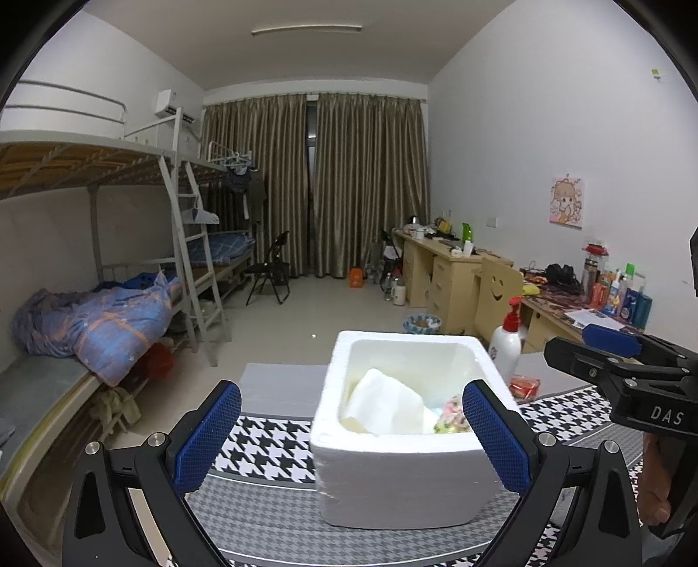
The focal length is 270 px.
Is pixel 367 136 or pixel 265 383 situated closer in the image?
pixel 265 383

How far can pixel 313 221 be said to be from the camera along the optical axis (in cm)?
372.4

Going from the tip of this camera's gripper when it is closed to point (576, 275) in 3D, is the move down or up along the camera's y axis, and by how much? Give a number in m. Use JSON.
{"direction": "up", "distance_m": 0.200}

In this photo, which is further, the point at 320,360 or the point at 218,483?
the point at 320,360

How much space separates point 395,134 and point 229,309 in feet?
10.555

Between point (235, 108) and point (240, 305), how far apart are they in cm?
292.8

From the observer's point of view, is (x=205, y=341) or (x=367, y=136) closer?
(x=205, y=341)

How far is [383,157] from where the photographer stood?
133.83 inches

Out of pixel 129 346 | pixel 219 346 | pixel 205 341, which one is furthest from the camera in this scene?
pixel 219 346

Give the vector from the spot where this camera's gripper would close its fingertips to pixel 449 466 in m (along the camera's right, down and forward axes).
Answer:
(0.073, 0.086, 0.034)

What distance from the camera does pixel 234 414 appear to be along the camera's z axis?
0.099 m

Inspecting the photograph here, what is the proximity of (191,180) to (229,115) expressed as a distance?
7.759 feet

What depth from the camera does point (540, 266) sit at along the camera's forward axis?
1517 mm

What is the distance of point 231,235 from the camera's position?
10.837 ft

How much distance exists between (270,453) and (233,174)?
285.4 centimetres

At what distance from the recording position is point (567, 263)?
1.247m

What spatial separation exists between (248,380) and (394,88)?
13.998 ft

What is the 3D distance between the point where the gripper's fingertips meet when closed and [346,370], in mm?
128

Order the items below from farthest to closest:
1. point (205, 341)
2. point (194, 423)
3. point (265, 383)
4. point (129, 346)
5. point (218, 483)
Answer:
point (205, 341), point (129, 346), point (265, 383), point (218, 483), point (194, 423)

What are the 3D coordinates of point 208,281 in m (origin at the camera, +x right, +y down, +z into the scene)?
(-1.136, -0.180, 1.919)

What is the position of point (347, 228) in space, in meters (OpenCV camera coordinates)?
(-0.055, -1.066, 3.704)

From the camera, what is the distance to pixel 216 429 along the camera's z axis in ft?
0.272

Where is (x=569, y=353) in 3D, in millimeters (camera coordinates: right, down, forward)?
(128, 29, 118)

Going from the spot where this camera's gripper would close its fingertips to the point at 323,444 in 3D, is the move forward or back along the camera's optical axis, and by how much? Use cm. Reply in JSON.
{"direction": "forward", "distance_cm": 3.7}

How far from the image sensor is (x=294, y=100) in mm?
2964

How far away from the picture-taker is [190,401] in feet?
4.418

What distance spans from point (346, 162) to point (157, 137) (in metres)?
2.550
